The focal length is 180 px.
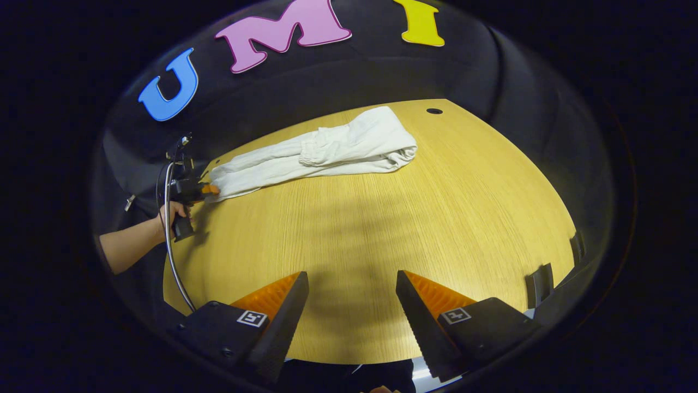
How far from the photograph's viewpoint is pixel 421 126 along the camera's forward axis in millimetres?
424

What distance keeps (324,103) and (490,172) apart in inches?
22.72

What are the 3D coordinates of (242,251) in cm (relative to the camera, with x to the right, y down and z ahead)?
(-21.6, 11.5, 29.0)

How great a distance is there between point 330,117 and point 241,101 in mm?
345

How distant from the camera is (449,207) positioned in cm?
26.1

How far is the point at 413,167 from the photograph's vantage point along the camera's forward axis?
334mm

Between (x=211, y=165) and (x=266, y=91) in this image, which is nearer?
(x=266, y=91)

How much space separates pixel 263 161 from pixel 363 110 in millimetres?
401

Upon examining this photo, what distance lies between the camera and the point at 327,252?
25.9cm

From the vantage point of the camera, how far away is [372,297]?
20.1 centimetres

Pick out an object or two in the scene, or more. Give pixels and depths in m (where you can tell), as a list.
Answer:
- cable [170,257]
- trousers [327,155]: 0.352 m

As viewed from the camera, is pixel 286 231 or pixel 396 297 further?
pixel 286 231

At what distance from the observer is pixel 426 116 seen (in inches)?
18.10

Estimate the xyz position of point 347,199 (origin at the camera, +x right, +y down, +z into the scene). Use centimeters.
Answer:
(-0.5, -0.3, 31.8)

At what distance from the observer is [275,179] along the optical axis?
397 mm

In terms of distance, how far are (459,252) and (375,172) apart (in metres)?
0.231

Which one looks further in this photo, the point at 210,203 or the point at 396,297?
the point at 210,203

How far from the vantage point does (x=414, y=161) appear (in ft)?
1.129
